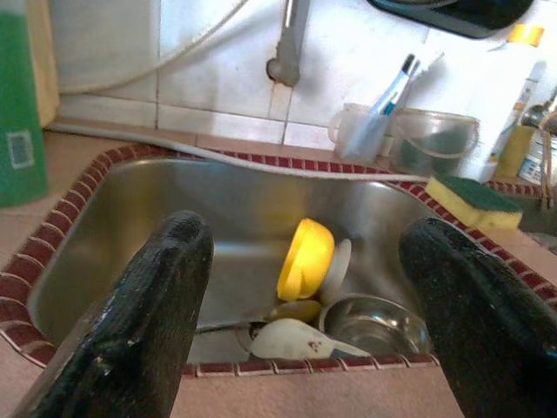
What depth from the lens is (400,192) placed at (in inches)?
19.05

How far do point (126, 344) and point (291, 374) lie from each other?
0.449ft

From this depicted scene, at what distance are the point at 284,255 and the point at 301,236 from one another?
0.09 metres

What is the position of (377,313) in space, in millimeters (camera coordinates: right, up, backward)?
(115, -130, -428)

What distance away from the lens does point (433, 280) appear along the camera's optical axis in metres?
0.09

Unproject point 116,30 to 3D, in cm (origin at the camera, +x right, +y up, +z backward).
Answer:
(-20.4, 21.4, -42.4)

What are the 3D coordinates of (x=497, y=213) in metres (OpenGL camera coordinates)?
(0.237, -0.008, -0.387)

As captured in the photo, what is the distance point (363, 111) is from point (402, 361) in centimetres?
36.3

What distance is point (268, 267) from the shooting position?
1.600 feet

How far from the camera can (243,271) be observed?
0.48 m

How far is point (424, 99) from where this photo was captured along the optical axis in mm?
551

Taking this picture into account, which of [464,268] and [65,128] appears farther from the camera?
[65,128]

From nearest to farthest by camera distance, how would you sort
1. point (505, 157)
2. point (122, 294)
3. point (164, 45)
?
point (122, 294), point (164, 45), point (505, 157)

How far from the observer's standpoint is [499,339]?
0.06 metres

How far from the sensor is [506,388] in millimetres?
62

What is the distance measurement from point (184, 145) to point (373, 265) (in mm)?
310

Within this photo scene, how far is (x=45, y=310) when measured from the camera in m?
0.21

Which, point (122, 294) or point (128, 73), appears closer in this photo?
point (122, 294)

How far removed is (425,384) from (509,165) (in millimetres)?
553

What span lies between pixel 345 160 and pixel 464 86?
0.23 metres

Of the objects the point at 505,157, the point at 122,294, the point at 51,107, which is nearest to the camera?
the point at 122,294

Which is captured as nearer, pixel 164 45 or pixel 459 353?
pixel 459 353

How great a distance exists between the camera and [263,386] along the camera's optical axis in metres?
0.17
